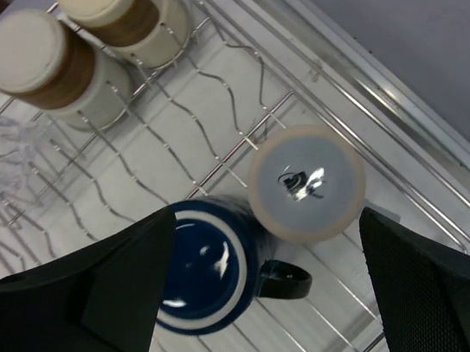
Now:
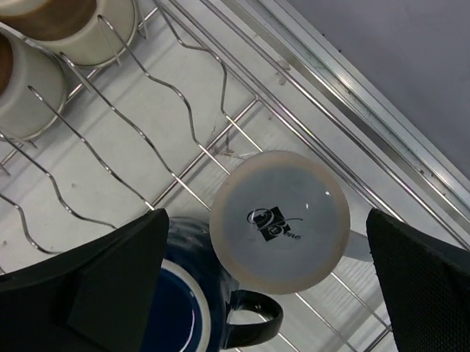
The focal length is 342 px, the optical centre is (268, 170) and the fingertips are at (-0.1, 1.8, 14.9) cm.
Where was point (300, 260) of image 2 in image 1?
[323, 216]
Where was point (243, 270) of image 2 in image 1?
[274, 223]
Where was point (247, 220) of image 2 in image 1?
[278, 183]
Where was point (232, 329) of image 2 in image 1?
[264, 280]
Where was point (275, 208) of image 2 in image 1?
[302, 173]
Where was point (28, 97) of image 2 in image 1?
[105, 91]
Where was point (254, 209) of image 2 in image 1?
[284, 173]
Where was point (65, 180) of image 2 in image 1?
[133, 159]
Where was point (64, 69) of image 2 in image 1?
[131, 73]
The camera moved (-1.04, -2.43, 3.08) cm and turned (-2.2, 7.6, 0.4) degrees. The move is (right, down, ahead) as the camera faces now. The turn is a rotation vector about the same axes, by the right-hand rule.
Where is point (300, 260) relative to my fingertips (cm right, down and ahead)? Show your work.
In image 1: (323, 216)
Lens distortion: small
Without the rotation = (323, 216) rotated by (2.2, -7.6, -0.4) degrees = (277, 202)
Disparity in y = 202 - 260 = -58 px
Pixels from centre = 202 - 170 = 32 px
Depth = (focal length · move down - pixels from centre · move ahead) / disparity = (342 · (-2.43) - 32 · 3.08) / (-58) = (-831.06 - 98.56) / (-58) = -929.62 / (-58) = 16.0 cm
Right of the camera = (x - centre x) · depth / focal length = (300 - 268) · 16.0 / 342 = 1.5 cm
Down from the camera = (y - centre y) · depth / focal length = (260 - 170) · 16.0 / 342 = 4.2 cm
From the fingertips = (right, down, depth) - fingertips = (1.5, 4.2, 16.0) - (-0.1, 1.8, 14.9) = (1.6, 2.4, 1.1) cm
Would the fingertips close on that exact spot? no
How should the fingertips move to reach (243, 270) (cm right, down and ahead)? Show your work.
In image 1: (274, 223)
Lens distortion: small
Without the rotation = (274, 223) rotated by (2.2, -7.6, -0.4) degrees = (229, 210)
Disparity in y = 210 - 270 = -60 px
Pixels from centre = 210 - 170 = 40 px
Depth = (focal length · move down - pixels from centre · move ahead) / disparity = (342 · (-2.43) - 40 · 3.08) / (-60) = (-831.06 - 123.2) / (-60) = -954.26 / (-60) = 15.9 cm
Right of the camera = (x - centre x) · depth / focal length = (243 - 268) · 15.9 / 342 = -1.2 cm
Down from the camera = (y - centre y) · depth / focal length = (270 - 170) · 15.9 / 342 = 4.6 cm
From the fingertips = (right, down, depth) - fingertips = (-1.2, 4.6, 15.9) - (-0.1, 1.8, 14.9) = (-1.1, 2.8, 1.0) cm
Would the fingertips close on that exact spot? no
